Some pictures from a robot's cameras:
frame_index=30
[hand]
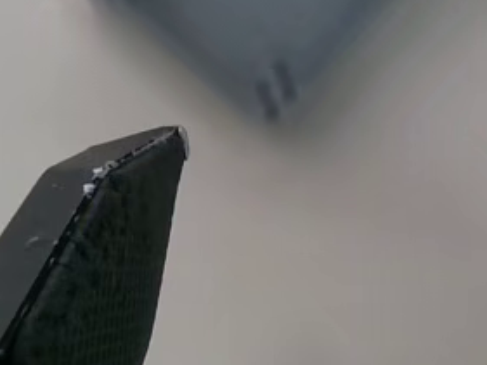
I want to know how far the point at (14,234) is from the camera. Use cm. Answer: Roughly 7.1 centimeters.
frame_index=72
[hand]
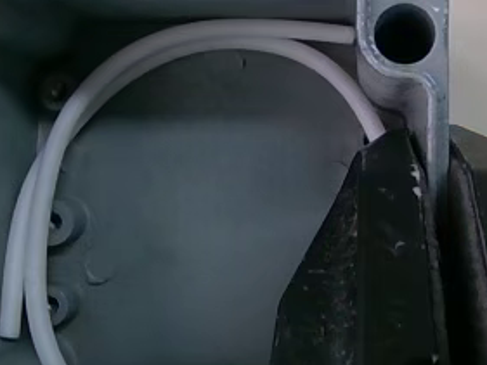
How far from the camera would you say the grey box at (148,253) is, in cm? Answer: Roughly 11.9 centimeters.
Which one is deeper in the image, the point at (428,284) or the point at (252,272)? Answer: The point at (252,272).
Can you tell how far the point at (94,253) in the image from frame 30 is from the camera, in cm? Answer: Roughly 7.3 centimeters.
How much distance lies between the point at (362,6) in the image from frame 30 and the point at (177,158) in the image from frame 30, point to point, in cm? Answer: Roughly 11.7 centimeters.
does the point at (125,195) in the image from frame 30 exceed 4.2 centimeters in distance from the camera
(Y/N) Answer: Y.
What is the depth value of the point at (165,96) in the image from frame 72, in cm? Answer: Roughly 11.7 centimeters.
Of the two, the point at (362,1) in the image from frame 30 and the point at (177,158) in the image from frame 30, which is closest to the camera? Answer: The point at (177,158) in the image from frame 30.
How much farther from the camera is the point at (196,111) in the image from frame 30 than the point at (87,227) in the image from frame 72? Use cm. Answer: 7.3 centimeters.
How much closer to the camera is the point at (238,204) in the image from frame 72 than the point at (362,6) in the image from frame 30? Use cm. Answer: 8.2 centimeters.
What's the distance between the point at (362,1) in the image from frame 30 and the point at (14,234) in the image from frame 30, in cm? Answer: Roughly 15.1 centimeters.
